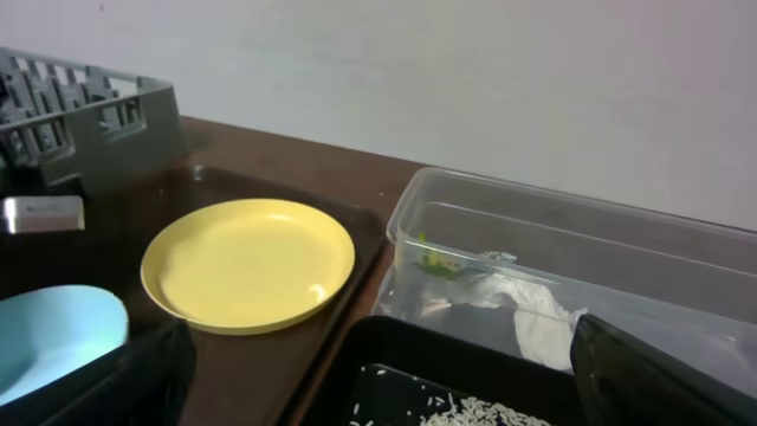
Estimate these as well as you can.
[request] Is the black tray at [390, 344] left or right of the robot hand? Answer in JSON.
[reply] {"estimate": "right"}
[request] Sideways move to line up with the tub at [568, 226], please. Answer in mm. Answer in JSON. Use signs: + is right.
[reply] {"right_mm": 171}
[request] gripper to the plate at [247, 266]: go left or go right? Answer in JSON.
[reply] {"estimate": "left"}
[request] How far ahead of your fingertips is the tub at [568, 226], counting only the way the gripper faces (mm)? Answer in JSON.
[reply] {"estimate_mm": 235}
